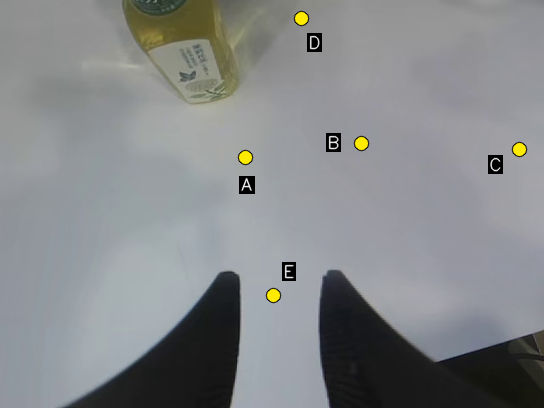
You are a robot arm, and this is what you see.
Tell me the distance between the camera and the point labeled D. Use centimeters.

In this image, the depth of the point labeled D is roughly 41.9 cm.

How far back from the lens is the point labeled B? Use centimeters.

The point labeled B lies at roughly 40.1 cm from the camera.

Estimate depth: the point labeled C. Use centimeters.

From where the picture was taken, the point labeled C is about 39.4 cm away.

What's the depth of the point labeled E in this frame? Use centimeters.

The camera's distance to the point labeled E comes out to 38.8 cm.

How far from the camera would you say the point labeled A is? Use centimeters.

Looking through the camera, the point labeled A is about 40.4 cm away.

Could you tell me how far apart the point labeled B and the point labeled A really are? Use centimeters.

The Euclidean distance from the point labeled B to the point labeled A measures 11.2 cm.

